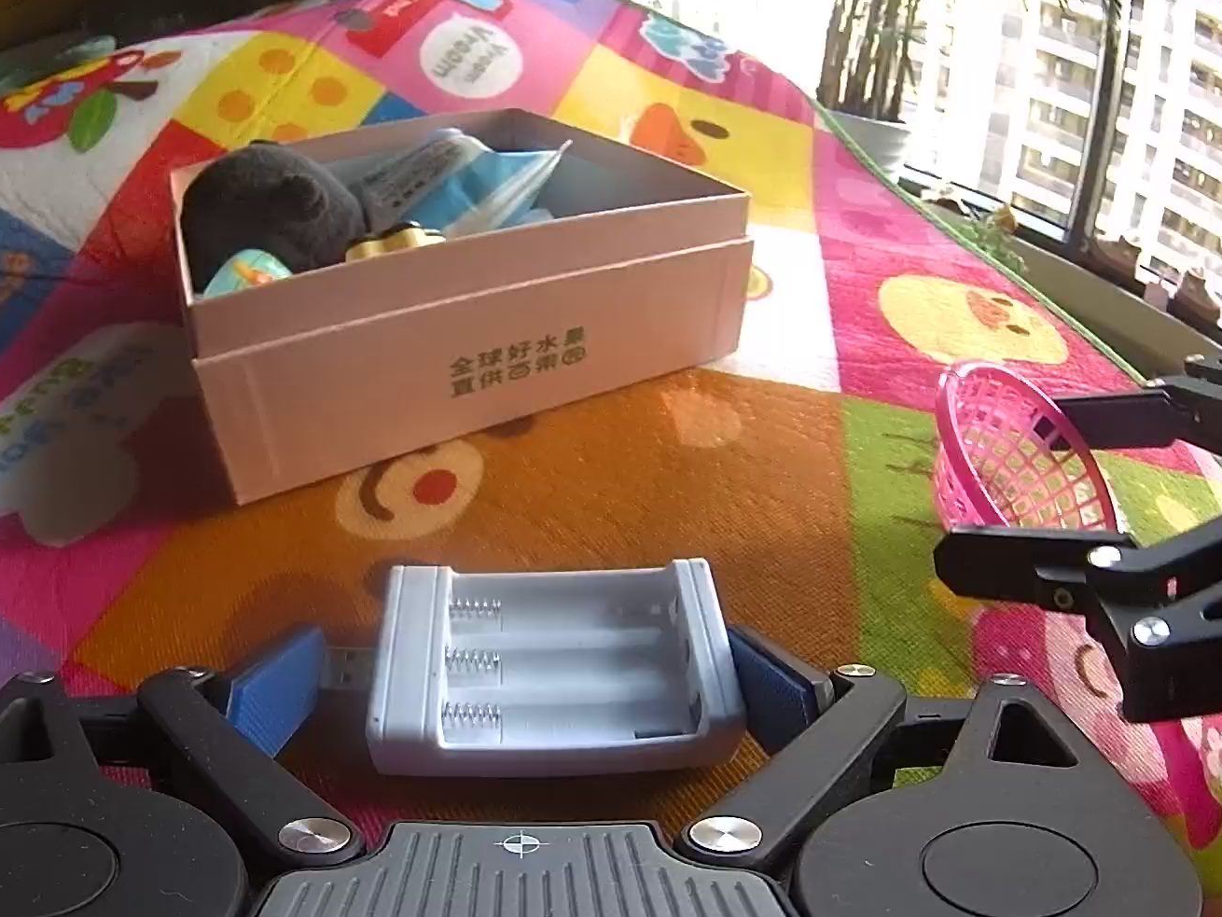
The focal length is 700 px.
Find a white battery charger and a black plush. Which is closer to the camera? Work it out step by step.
White battery charger: pixel (548, 670), depth ≈ 13.6 cm
Black plush: pixel (270, 208), depth ≈ 24.3 cm
Comparison: 13.6 < 24.3
Answer: white battery charger
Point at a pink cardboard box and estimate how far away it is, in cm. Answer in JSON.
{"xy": [480, 334], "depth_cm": 21.3}
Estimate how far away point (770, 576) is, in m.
0.19
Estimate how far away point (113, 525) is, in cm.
20.4
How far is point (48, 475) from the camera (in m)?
0.23
